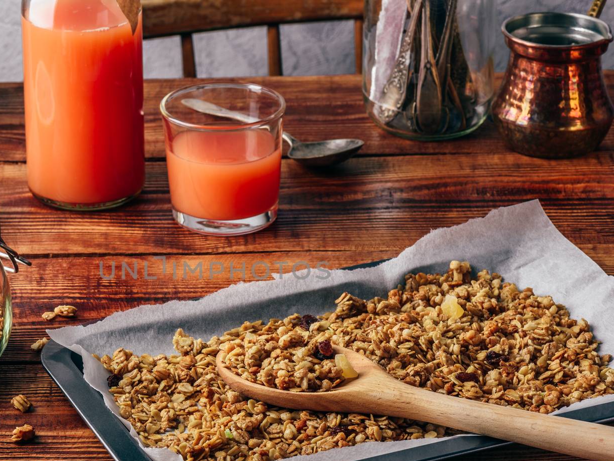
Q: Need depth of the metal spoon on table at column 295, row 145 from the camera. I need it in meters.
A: 0.895 meters.
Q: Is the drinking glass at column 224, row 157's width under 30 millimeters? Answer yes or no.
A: No.
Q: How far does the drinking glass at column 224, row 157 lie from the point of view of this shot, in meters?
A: 0.791 meters.
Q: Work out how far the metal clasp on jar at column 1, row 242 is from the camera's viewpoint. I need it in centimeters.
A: 67.8 centimeters.
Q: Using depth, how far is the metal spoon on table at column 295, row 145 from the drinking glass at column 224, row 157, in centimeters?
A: 11.6 centimeters.
